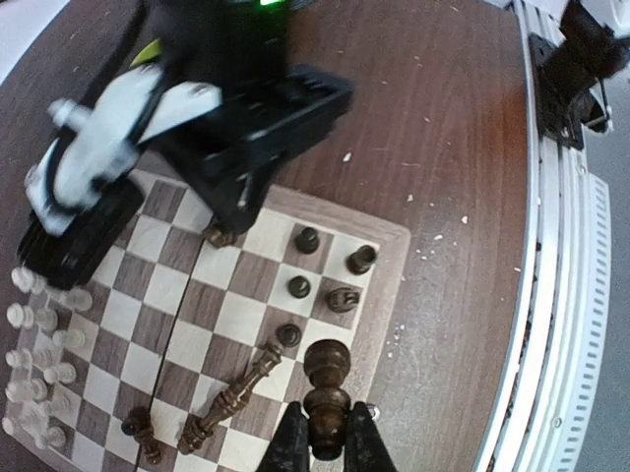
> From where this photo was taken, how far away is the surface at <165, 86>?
roughly 9.3 cm
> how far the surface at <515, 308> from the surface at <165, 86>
roughly 29.8 cm
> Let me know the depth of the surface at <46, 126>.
roughly 27.0 cm
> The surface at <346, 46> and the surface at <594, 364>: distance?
roughly 42.6 cm
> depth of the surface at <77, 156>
roughly 8.2 cm
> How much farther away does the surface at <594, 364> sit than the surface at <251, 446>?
roughly 5.1 cm
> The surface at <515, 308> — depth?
roughly 25.8 cm
